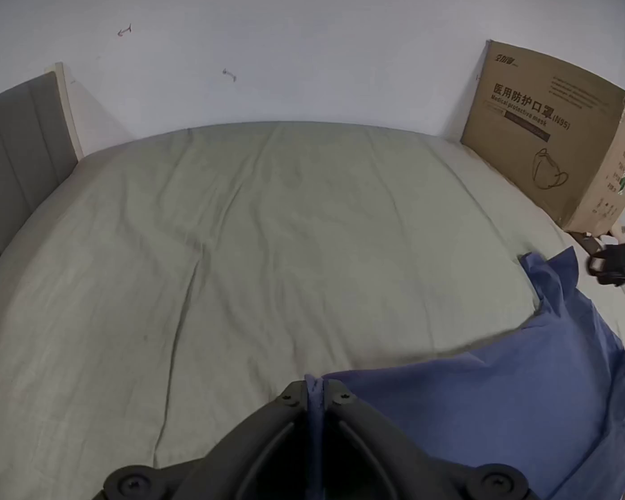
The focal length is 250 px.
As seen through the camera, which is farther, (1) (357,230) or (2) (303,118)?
(2) (303,118)

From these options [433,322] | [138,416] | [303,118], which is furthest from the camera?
[303,118]

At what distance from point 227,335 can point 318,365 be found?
0.090 m

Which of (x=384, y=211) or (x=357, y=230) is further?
(x=384, y=211)

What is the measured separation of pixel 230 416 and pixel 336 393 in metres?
0.137

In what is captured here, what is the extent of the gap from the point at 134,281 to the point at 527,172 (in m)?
1.050

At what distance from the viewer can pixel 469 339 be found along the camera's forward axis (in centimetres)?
23.7

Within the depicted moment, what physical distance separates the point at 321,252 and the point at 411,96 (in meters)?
0.832

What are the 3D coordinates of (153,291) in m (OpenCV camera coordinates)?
(-0.183, 0.043, 0.253)

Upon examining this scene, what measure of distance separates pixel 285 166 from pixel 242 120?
16.36 inches

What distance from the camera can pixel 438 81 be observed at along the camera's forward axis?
76.2cm

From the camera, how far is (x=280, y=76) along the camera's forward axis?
698mm

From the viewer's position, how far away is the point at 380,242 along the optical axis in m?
0.345

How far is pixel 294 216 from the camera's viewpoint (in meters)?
0.372

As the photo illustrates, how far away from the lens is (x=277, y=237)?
0.334 meters

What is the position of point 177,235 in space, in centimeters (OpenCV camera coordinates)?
(-18.8, -2.4, 32.6)

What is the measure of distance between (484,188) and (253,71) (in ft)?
2.465

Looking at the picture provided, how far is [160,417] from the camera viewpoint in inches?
6.19

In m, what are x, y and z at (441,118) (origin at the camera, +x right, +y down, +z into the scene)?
(0.513, -0.547, 0.869)

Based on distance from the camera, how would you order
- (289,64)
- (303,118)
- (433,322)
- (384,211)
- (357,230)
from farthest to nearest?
(303,118) → (289,64) → (384,211) → (357,230) → (433,322)

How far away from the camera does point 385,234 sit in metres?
0.360

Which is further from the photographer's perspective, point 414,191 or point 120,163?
point 120,163

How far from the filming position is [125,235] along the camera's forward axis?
32.3 centimetres
